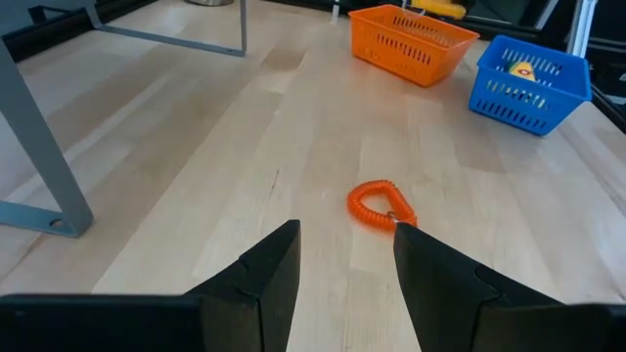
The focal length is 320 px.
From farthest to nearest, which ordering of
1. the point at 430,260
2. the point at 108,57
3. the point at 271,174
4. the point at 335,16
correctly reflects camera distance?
1. the point at 335,16
2. the point at 108,57
3. the point at 271,174
4. the point at 430,260

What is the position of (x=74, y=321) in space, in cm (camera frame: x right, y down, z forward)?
(-2.8, 1.6, 3.6)

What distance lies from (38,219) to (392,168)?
0.874 ft

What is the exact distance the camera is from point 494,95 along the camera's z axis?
355mm

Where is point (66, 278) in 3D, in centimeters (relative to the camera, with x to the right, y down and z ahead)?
(-14.4, 5.8, 18.0)

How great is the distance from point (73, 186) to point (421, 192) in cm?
24.8

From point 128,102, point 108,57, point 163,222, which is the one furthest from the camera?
point 108,57

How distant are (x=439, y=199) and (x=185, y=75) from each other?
315 mm

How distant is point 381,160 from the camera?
293 millimetres

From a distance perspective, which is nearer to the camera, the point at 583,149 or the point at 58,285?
the point at 58,285

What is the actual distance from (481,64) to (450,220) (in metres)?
0.227

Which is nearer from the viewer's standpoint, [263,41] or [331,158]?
[331,158]

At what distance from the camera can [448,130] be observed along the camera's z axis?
1.133 feet

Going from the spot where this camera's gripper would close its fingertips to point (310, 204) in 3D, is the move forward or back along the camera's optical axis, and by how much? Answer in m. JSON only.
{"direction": "forward", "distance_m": 0.133}

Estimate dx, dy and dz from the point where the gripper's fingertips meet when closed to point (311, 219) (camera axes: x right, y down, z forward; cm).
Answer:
(-1.3, 1.1, 12.2)

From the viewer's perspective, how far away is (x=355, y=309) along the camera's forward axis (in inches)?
7.29

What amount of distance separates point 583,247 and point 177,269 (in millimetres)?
291

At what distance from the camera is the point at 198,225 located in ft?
0.715

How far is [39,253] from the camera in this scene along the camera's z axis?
0.623 feet

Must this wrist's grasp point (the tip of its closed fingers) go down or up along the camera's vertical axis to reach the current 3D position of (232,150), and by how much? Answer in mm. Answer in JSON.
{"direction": "up", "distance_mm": 44}

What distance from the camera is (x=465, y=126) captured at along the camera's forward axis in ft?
1.163

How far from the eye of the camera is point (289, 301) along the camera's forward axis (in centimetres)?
8.4

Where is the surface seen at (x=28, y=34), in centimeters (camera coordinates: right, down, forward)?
(-34.9, -17.4, 38.2)

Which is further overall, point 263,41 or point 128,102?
point 263,41

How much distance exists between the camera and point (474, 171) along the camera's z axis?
29.4 cm

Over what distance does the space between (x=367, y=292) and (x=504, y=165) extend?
0.207 metres

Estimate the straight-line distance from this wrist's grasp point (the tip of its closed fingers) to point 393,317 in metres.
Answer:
0.103
